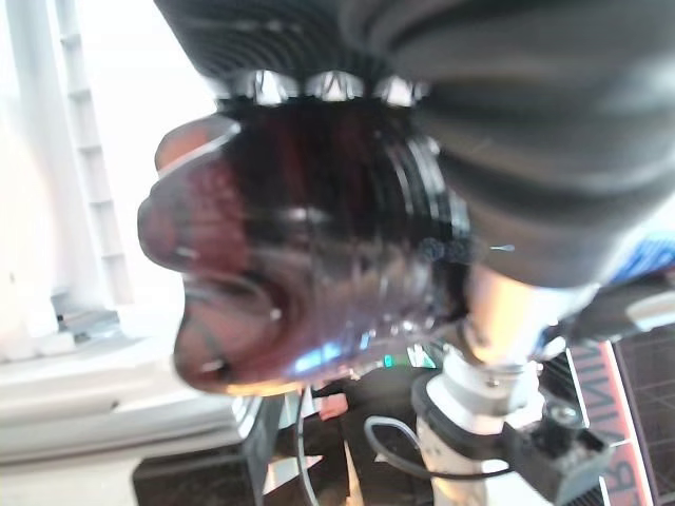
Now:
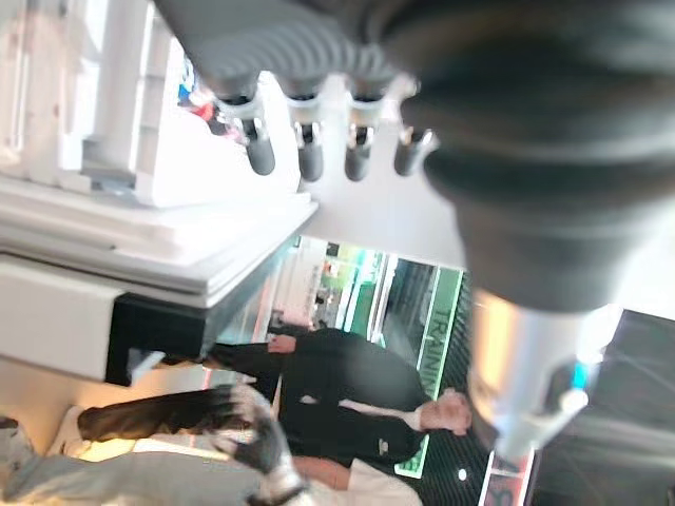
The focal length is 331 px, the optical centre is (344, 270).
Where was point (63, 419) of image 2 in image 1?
out of view
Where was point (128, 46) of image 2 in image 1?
[64, 187]
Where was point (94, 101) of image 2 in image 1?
[48, 254]
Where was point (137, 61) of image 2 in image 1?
[78, 197]
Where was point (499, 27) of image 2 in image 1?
on the gripper
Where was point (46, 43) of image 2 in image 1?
out of view
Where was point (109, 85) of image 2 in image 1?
[58, 232]
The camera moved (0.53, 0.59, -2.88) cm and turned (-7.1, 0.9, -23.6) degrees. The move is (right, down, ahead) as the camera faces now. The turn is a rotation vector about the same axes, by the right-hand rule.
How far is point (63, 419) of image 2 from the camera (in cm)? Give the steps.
In image 1: out of view, so can't triangulate
Estimated depth ≈ 110.5 cm
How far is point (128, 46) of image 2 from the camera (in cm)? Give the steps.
In image 1: (64, 187)
Lens distortion: small
Corrected for the turn = (64, 187) rotated by (7.1, -0.9, 23.6) degrees = (107, 25)
Shift in x = 107 − 128 = -21 px
Pixels from centre = 107 − 344 = -237 px
Depth = (focal length × move right − pixels from centre × move ahead) / shift = (331 × 0.53 − (-237) × (-2.88)) / (-21) = (175.43 − 682.56) / (-21) = -507.13 / (-21) = 24.1 cm
